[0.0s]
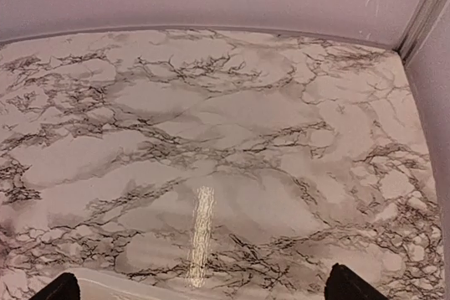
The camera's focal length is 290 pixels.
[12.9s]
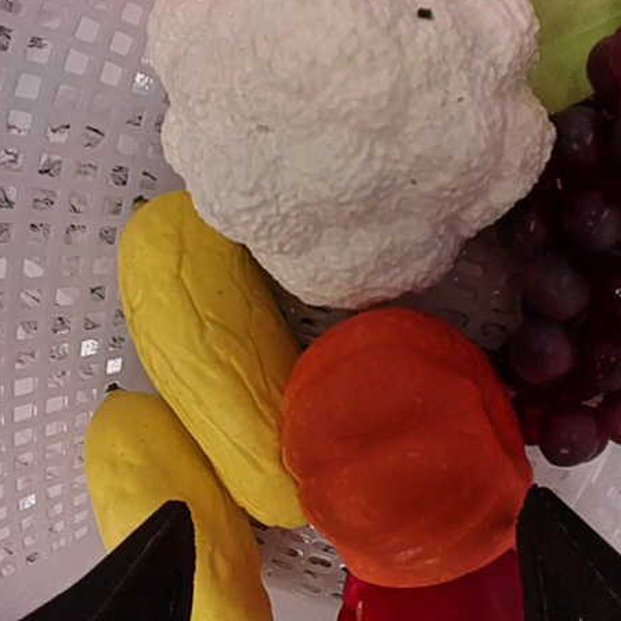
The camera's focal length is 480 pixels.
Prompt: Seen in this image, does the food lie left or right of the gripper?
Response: Left

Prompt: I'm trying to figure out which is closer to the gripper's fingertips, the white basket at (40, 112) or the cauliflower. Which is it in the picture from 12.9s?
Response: The cauliflower

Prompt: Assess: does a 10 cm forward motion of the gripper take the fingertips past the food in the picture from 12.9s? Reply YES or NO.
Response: YES

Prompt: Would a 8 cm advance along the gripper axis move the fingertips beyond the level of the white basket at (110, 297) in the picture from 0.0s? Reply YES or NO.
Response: NO

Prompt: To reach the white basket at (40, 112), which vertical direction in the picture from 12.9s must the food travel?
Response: Up

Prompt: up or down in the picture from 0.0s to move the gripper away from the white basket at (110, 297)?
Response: Up

